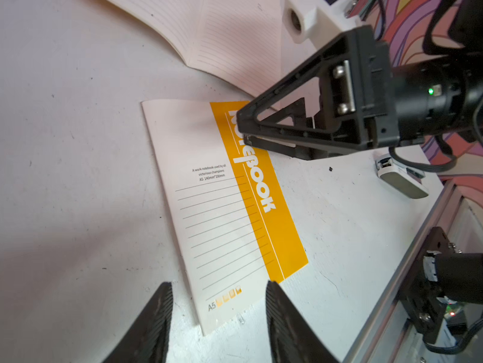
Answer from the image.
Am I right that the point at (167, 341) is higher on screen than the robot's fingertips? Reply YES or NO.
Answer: NO.
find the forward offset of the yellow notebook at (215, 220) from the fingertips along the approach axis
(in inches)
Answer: About 3.9 inches, forward only.
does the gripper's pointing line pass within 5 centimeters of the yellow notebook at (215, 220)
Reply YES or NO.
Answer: YES
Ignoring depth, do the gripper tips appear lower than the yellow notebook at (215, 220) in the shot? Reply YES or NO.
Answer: YES.
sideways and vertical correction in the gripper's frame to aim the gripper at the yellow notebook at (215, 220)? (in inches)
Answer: It's 0.1 inches to the left and 1.4 inches down.
